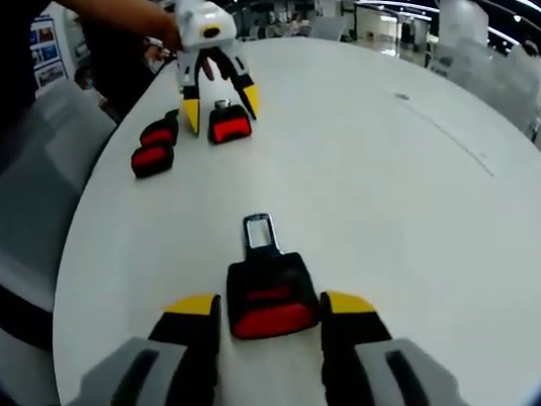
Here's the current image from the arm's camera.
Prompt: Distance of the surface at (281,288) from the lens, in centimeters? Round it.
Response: ~11 centimeters

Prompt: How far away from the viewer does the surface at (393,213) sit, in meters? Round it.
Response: ~0.17 meters

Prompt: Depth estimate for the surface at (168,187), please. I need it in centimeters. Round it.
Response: ~21 centimeters

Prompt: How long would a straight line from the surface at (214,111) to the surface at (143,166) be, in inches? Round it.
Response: ~5 inches

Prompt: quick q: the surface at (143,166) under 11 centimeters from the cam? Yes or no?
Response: No

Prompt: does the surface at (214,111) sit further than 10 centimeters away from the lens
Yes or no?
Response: Yes

